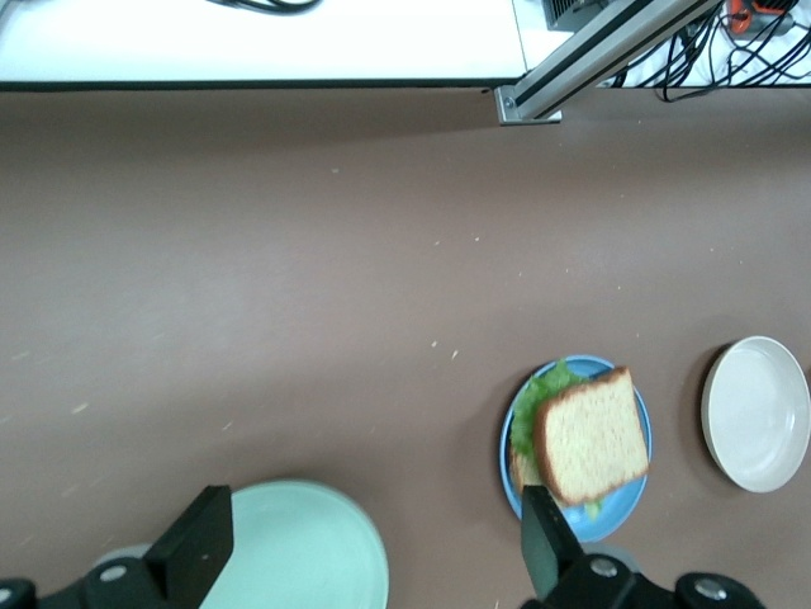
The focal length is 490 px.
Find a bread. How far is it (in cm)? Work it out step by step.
Pixel: (587, 432)
Opposite edges: (576, 386), (600, 497)
Size in pixels = √((600 − 576)² + (497 − 386)²) = 114 px
Real size ≈ 11.4 cm
Depth = focal length × real size / size in pixels = 490 × 11.4 / 114 = 49.0 cm
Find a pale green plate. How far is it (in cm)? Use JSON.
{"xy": [308, 548], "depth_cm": 43.2}
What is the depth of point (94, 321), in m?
0.39
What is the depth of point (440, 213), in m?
0.51
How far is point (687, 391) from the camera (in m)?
0.62
